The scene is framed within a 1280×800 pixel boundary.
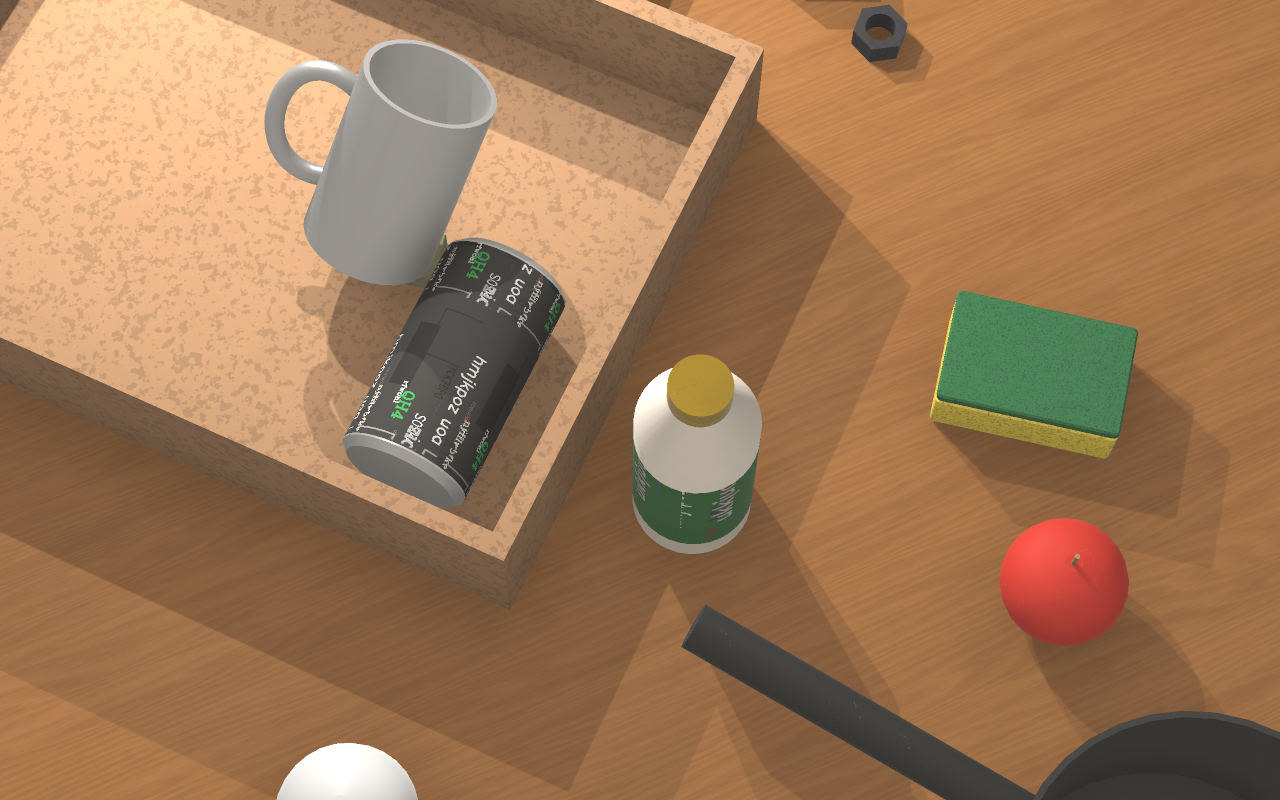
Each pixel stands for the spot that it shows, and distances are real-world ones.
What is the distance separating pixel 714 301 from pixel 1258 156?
0.987 feet

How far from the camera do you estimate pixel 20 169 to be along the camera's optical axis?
1329mm

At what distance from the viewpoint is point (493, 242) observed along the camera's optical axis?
1246 mm

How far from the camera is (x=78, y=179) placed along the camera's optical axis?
1327 millimetres

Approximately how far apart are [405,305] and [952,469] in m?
0.291

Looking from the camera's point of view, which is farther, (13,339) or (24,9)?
(24,9)

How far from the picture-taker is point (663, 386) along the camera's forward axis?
1.159 metres

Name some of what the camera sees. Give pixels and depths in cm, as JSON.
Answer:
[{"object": "mug", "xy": [388, 156], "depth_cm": 120.8}, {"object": "sponge", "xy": [1034, 374], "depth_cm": 125.6}]

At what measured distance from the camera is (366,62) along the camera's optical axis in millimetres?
1212

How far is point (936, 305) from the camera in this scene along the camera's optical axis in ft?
4.288

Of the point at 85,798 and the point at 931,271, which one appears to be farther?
the point at 931,271

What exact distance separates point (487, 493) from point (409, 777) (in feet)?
0.523

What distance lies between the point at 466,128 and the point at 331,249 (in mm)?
100

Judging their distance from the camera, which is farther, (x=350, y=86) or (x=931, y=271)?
(x=931, y=271)

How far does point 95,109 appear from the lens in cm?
134.3

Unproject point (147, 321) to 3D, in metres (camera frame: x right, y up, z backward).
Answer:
(-0.252, 0.040, -1.296)

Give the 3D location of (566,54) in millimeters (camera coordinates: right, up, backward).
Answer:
(-39, 184, -1353)

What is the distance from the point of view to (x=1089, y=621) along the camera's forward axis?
119.7 centimetres
